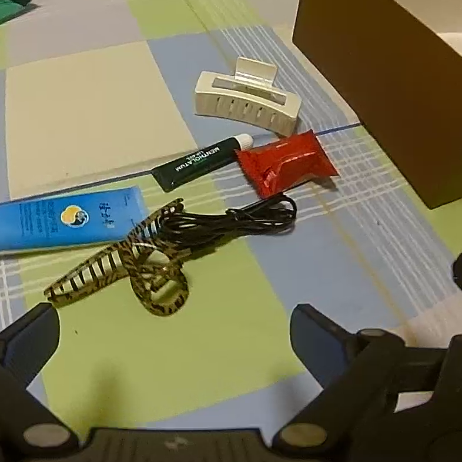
width of the red packet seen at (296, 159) less than 0.6 inches?
Answer:
no
Horizontal direction for moving the blue tube to the red packet? (left/right)
Answer:
right
